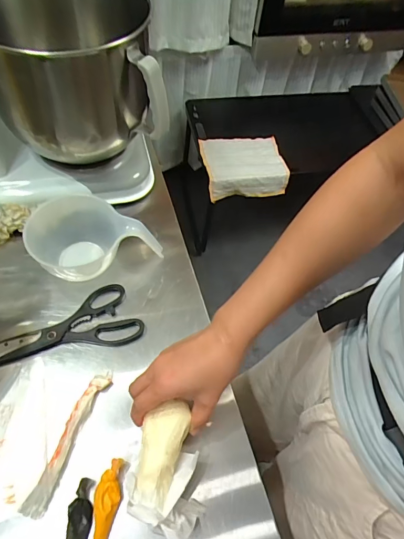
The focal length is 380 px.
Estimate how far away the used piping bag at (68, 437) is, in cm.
42.4
